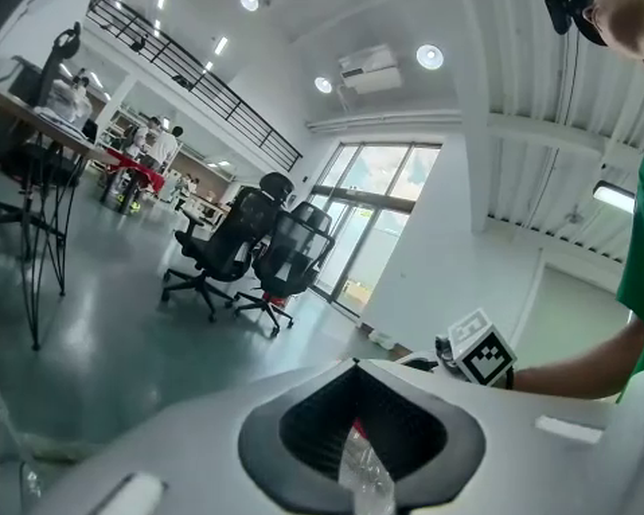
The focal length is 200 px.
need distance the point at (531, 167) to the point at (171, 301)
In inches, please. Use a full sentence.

The actual distance between the point at (531, 167) and the point at (171, 301) is close to 135.0 inches.

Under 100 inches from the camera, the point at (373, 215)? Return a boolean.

false

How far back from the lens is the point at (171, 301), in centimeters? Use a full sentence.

Looking through the camera, the point at (171, 301) is about 136.3 centimeters away.

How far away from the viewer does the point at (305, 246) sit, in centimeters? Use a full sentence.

In this image, the depth of the point at (305, 246) is roughly 168.3 centimeters.

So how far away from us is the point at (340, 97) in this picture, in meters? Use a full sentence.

The range from the camera to the point at (340, 97) is 4.899 meters.

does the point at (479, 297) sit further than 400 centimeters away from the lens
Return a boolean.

false

